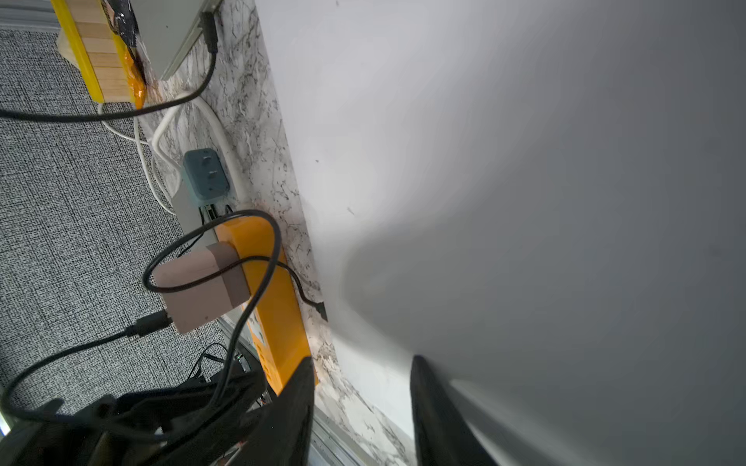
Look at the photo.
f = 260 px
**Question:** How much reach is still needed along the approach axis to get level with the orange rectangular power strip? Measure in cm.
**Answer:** 8.8

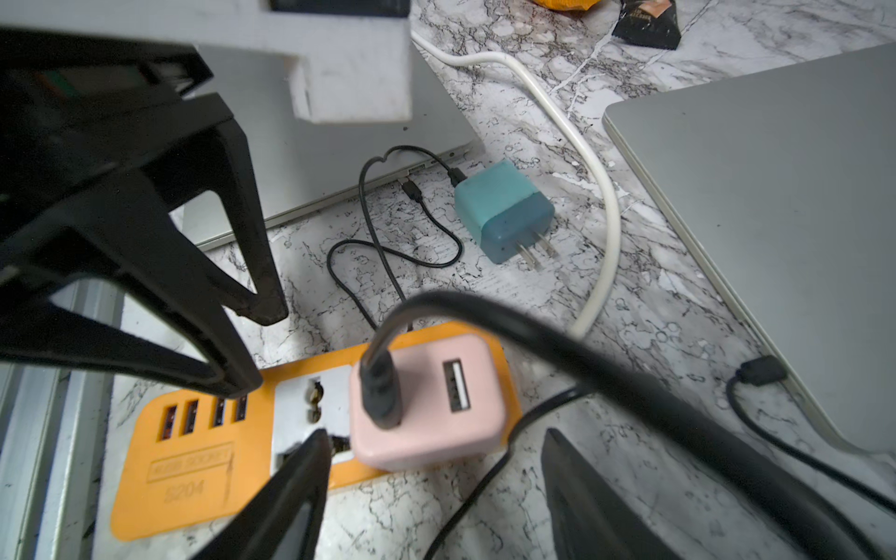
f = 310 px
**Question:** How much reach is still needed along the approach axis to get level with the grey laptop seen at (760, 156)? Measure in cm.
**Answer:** 14.1

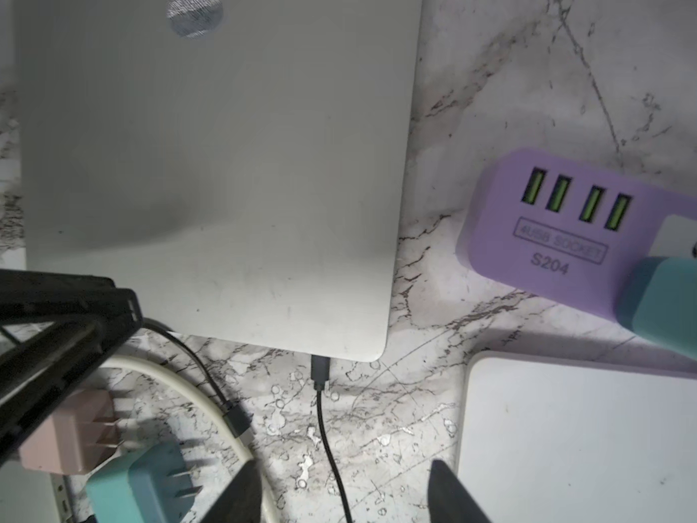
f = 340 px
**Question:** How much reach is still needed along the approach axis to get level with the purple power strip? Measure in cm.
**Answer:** 6.8

